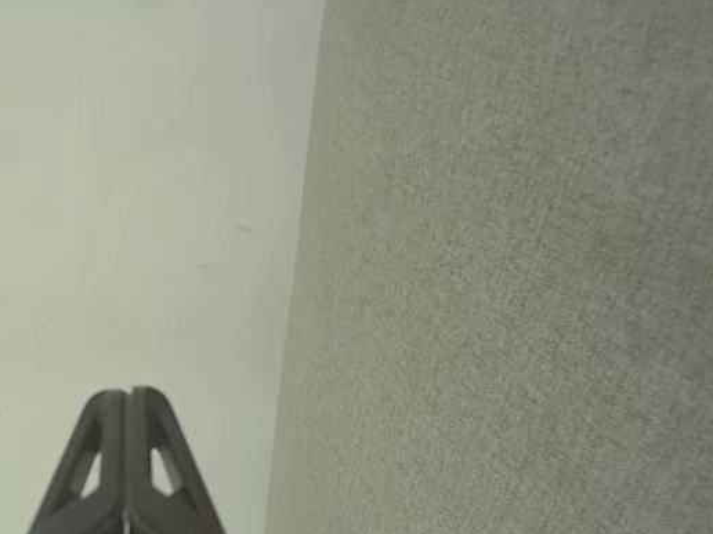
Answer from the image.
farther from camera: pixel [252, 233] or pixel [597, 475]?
pixel [252, 233]
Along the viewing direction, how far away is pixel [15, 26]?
50.1 centimetres
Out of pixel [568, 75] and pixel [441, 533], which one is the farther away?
pixel [441, 533]
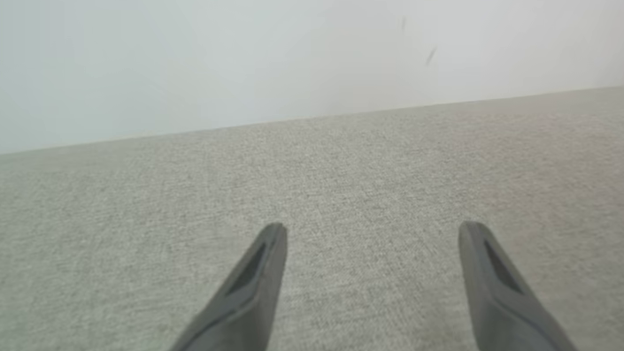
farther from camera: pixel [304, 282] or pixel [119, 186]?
pixel [119, 186]
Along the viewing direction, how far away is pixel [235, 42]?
43.6 centimetres
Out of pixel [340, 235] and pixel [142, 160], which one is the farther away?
pixel [142, 160]
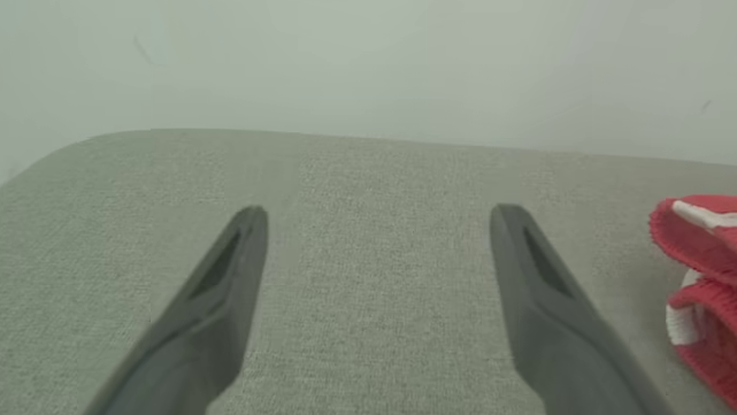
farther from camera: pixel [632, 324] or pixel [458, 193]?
pixel [458, 193]
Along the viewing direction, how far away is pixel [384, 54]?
56.9 centimetres
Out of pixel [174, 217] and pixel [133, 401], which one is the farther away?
pixel [174, 217]
